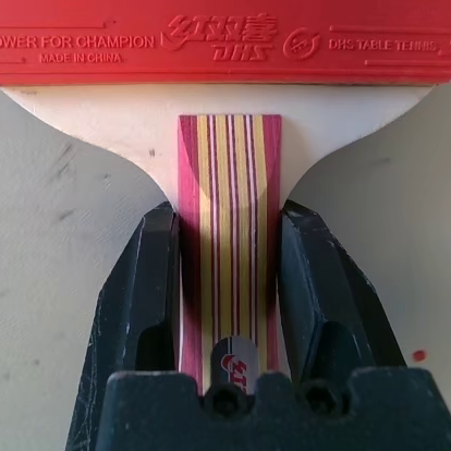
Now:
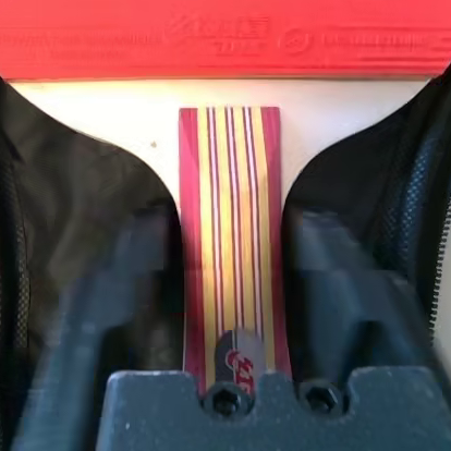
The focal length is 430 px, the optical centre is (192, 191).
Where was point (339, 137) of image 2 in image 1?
moved
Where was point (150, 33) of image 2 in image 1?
moved
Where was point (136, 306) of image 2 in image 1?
on the gripper
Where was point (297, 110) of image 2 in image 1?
moved
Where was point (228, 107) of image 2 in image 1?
moved
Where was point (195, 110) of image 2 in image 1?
moved
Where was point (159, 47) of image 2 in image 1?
moved
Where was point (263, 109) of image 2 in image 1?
moved
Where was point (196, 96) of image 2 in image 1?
moved
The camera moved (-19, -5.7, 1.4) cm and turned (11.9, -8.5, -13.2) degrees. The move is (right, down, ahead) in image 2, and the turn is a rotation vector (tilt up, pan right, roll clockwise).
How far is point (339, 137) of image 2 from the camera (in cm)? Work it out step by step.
Match in image 1: it moved, so can't triangulate
Depth by eye ≈ 10.8 cm
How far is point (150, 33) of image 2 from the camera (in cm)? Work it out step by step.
Match in image 1: it moved, so can't triangulate
Depth by eye ≈ 9.9 cm
